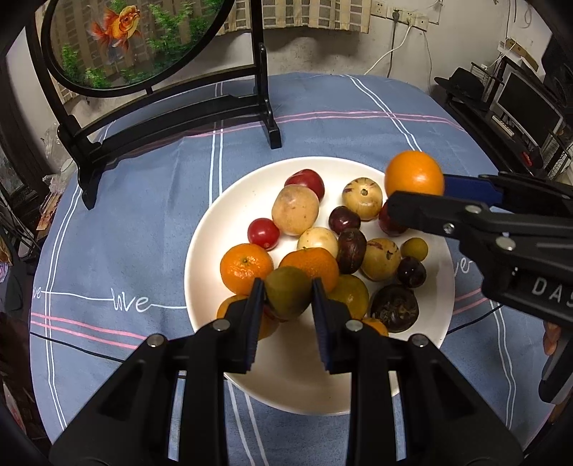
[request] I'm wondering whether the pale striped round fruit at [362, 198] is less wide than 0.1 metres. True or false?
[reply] True.
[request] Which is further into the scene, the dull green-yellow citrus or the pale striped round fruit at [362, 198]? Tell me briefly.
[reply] The pale striped round fruit lies farther out.
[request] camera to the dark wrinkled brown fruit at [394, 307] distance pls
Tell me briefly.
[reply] 0.159 metres or so.
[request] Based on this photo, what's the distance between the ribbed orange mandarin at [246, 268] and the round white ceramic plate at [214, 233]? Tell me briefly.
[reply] Roughly 0.060 metres in a straight line.
